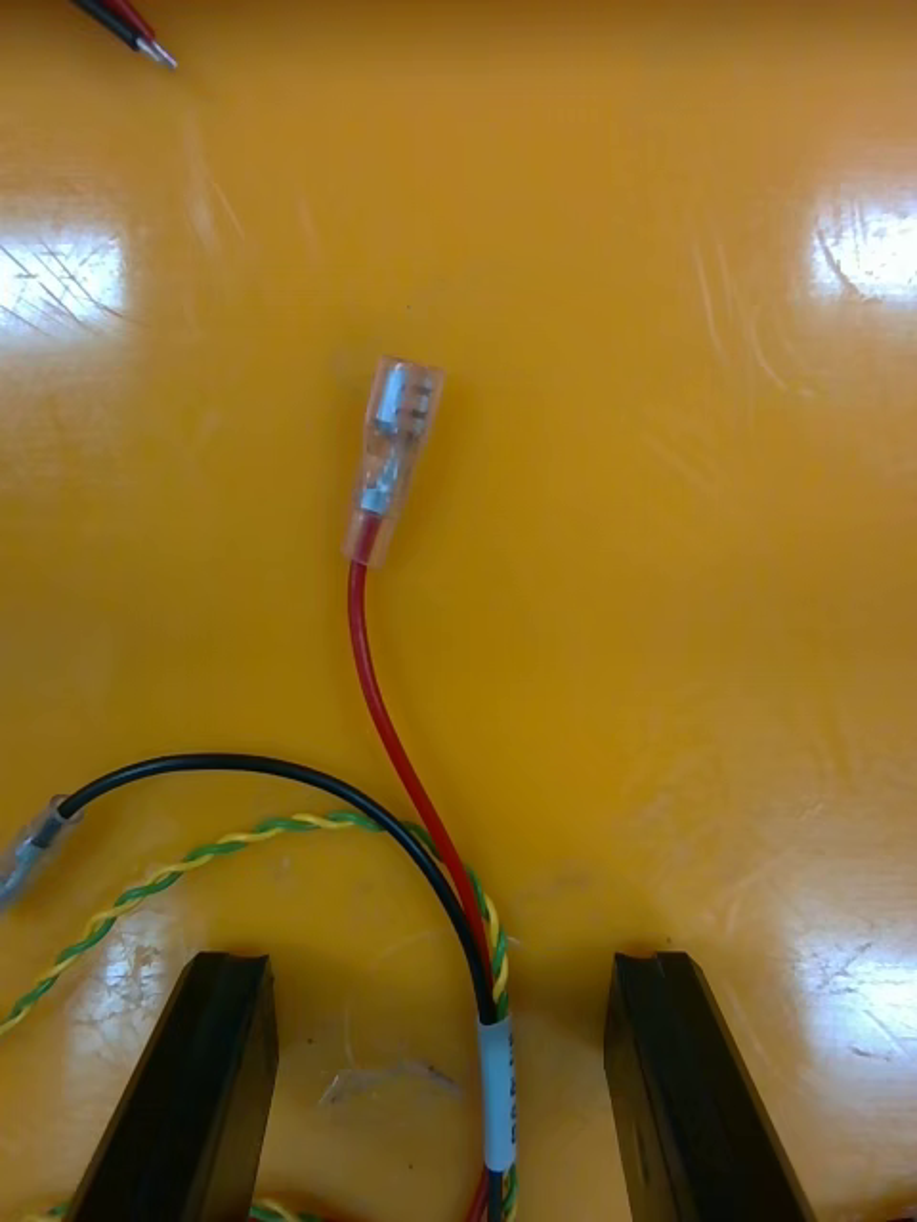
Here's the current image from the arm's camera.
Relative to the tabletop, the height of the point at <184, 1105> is 1 inch.
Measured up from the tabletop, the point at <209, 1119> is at 1 inch.
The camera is 4 inches above the tabletop.
